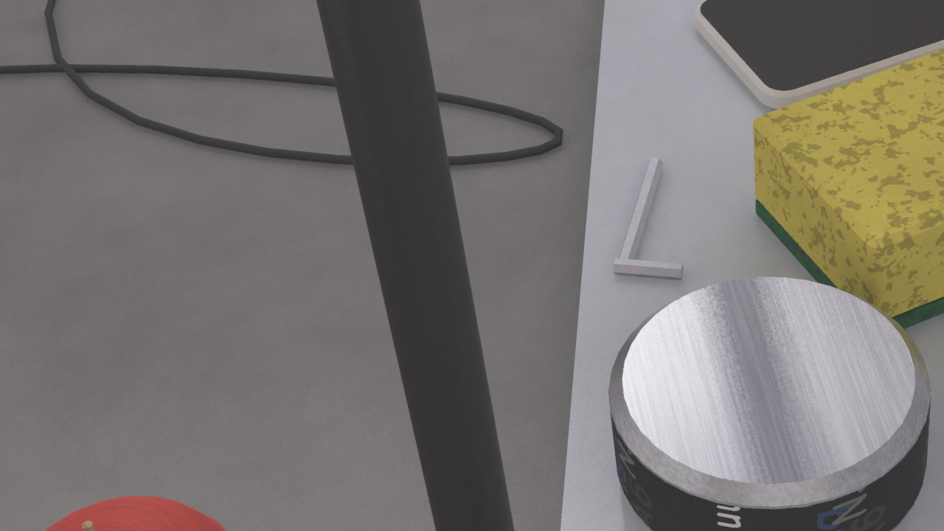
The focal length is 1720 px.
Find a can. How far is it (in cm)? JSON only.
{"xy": [770, 411], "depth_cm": 44.9}
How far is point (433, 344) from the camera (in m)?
0.291
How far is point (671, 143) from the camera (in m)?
0.595
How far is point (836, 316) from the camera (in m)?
0.472
